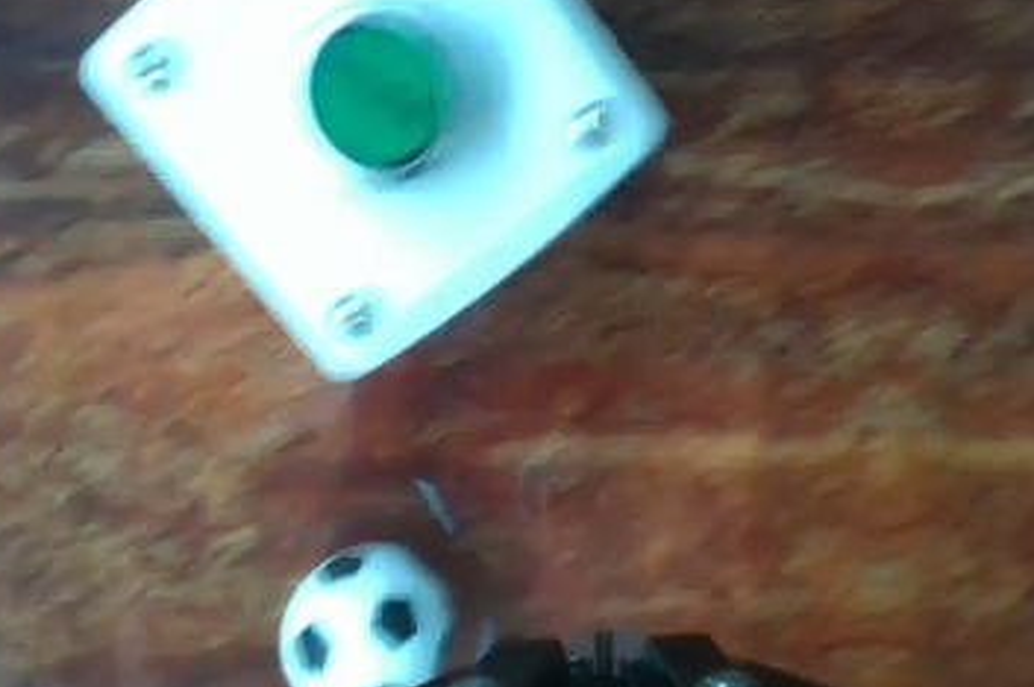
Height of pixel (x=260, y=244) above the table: 7.4 cm
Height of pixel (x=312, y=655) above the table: 3.1 cm
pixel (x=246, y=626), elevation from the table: 0.0 cm
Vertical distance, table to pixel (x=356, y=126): 8.6 cm
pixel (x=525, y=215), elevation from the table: 7.4 cm
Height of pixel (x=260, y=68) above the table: 7.5 cm
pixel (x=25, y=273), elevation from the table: 0.0 cm
